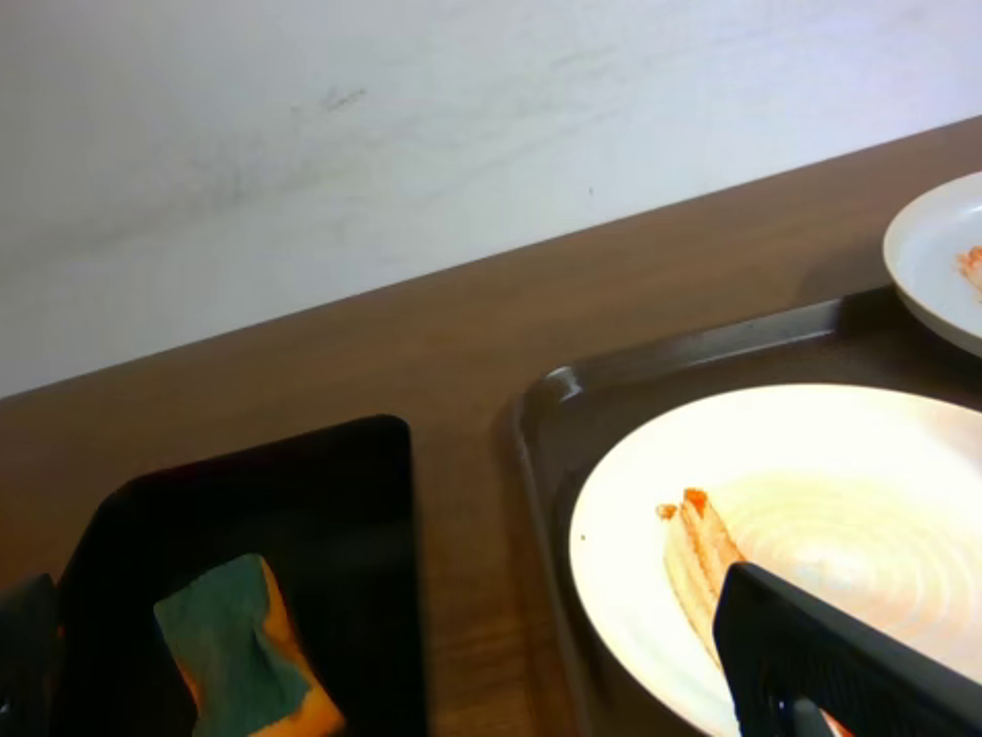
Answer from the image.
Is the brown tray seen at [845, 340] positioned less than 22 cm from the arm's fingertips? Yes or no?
No

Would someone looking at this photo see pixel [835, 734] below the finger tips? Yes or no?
Yes.

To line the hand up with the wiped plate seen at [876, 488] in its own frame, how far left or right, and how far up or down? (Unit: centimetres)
It's 20.6 cm right and 9.7 cm down.

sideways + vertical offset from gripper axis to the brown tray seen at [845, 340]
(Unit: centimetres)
The gripper should go 25.1 cm right and 7.5 cm down.

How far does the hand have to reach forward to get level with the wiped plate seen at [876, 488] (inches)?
Estimated 6.3 in.

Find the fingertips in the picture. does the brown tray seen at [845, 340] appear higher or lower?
The brown tray seen at [845, 340] is higher in the picture.

